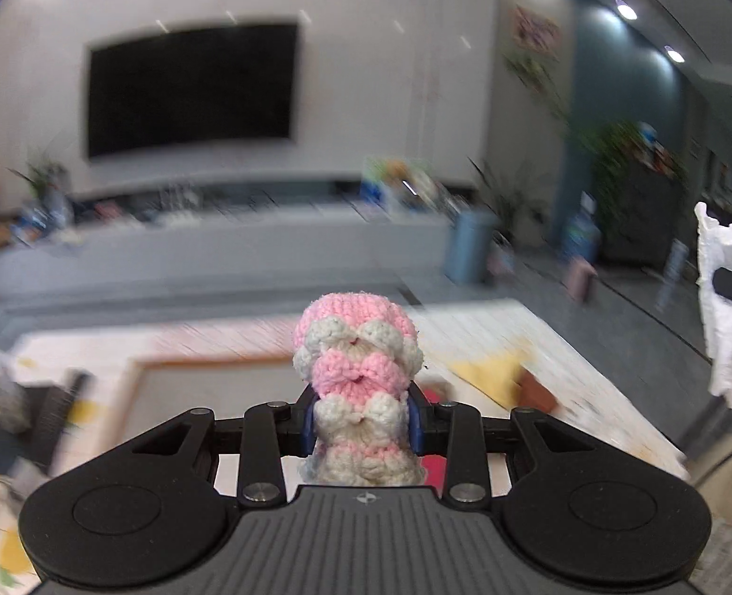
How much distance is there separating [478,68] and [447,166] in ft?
2.237

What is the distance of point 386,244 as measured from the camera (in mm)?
1845

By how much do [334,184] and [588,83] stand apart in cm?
210.5

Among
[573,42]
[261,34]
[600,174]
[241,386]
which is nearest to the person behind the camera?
[241,386]

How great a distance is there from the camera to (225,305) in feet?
4.825

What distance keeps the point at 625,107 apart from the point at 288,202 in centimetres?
284.1

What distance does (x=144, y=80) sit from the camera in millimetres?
1240

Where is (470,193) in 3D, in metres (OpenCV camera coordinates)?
(0.662, -0.664, 2.109)

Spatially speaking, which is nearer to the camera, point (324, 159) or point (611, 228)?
point (324, 159)

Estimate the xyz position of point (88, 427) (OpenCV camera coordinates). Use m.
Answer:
(-0.381, 0.176, 0.347)

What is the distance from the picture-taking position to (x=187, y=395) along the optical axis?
362mm

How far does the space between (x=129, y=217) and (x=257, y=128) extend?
861 millimetres

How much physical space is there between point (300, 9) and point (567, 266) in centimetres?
241.2

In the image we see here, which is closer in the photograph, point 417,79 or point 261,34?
point 261,34

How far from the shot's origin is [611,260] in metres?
2.350

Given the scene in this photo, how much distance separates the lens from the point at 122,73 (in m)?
1.175

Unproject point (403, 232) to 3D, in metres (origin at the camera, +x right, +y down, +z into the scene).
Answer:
(0.195, -0.343, 1.836)

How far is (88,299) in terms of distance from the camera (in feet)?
4.642

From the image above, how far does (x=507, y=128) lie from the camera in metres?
1.954

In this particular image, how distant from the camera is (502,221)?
2047 mm

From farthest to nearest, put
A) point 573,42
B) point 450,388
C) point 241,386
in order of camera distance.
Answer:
point 573,42
point 450,388
point 241,386

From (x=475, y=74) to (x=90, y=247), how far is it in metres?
2.369

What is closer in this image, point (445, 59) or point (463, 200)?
point (445, 59)
